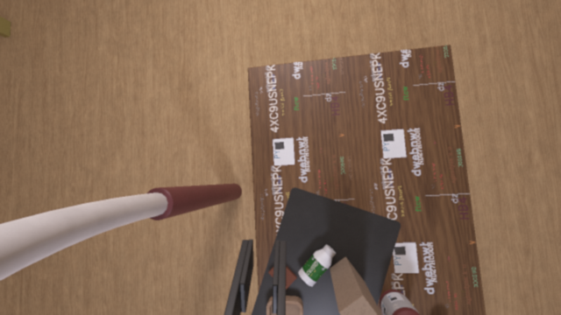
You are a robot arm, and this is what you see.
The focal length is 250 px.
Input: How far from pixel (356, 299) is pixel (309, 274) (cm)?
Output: 18.3 cm
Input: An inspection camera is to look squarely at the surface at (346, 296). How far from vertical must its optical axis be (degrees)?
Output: 90°
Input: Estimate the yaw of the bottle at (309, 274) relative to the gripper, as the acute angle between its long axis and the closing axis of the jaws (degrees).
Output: 51°
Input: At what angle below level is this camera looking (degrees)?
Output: 81°
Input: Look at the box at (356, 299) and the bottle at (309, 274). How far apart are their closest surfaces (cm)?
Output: 1.0 cm
